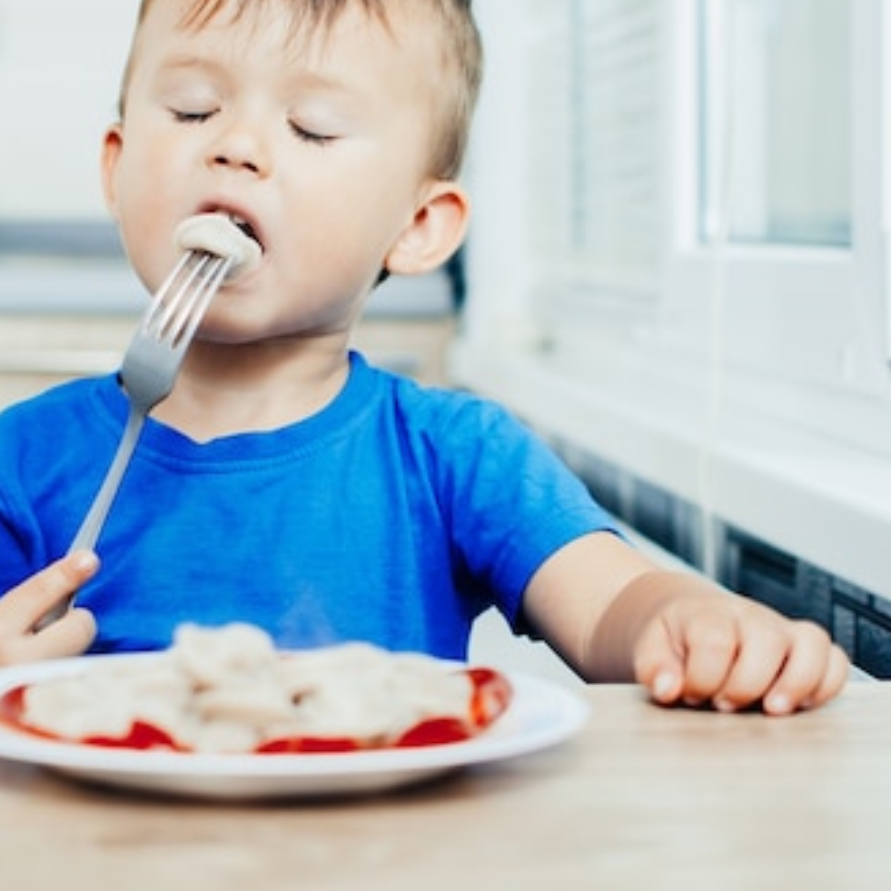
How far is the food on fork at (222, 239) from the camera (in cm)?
98.5
